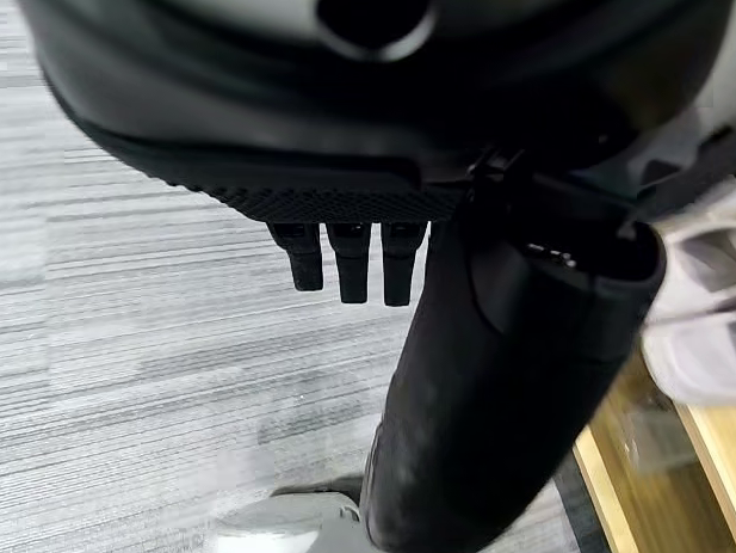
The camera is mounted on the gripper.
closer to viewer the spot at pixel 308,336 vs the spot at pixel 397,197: The spot at pixel 397,197
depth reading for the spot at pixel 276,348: 21.8 in
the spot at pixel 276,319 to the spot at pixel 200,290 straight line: 4.8 in
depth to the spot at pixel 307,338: 22.3 in
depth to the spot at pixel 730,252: 14.0 in
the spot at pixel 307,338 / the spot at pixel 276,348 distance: 1.9 in
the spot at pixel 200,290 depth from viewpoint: 22.5 in
